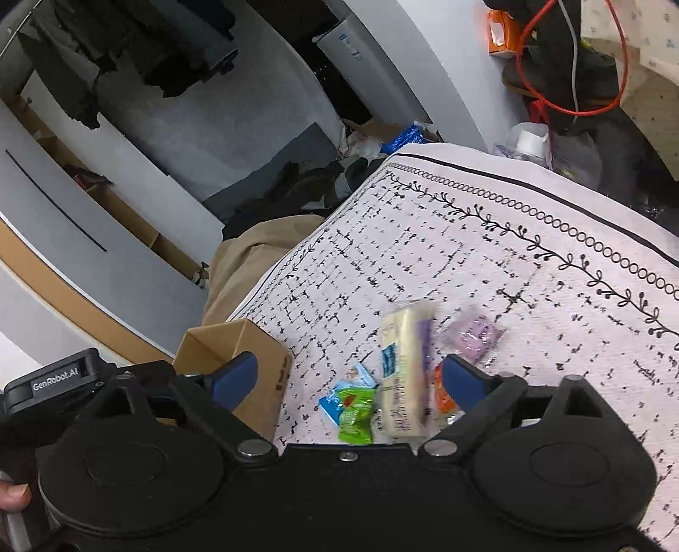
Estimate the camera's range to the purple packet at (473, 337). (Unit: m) 0.247 metres
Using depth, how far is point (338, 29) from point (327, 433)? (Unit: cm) 139.1 centimetres
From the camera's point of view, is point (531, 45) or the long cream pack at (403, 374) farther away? Point (531, 45)
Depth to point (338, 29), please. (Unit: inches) 39.6 inches
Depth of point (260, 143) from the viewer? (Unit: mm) 1759 millimetres
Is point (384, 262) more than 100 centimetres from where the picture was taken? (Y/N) N
